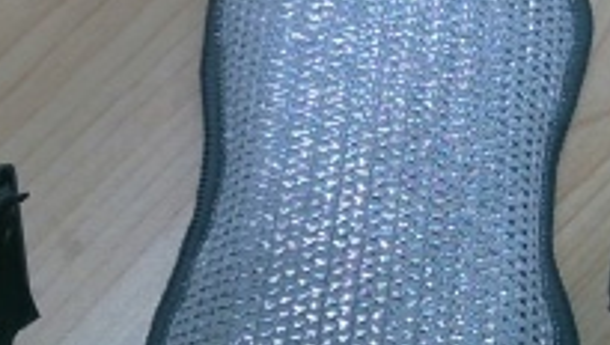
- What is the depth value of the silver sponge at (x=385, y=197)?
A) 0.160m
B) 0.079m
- A)
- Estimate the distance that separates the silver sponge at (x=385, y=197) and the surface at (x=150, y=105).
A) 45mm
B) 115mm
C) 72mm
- C)
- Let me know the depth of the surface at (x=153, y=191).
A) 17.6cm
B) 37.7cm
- A)
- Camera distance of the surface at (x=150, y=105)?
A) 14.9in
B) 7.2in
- B)
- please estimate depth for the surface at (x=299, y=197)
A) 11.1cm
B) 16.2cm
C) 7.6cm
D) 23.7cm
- B)
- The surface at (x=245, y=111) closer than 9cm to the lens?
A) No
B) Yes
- A)
